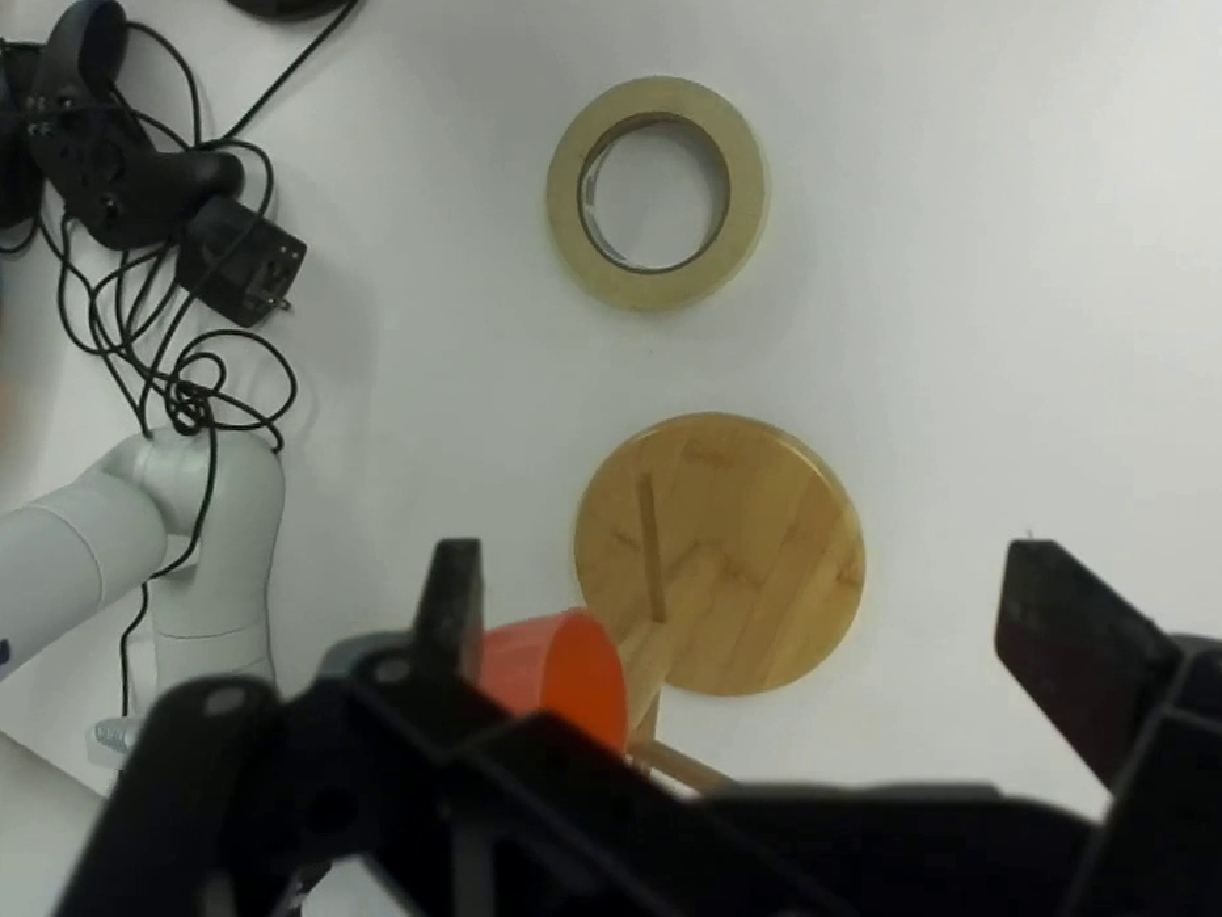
### Give me the width of the tape roll located at (648, 101), please. Measure in inches. Return JSON.
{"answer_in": 4.5}

### Which is farther out, the controller located at (135, 190) or the tape roll located at (648, 101)? Return JSON.
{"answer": "controller"}

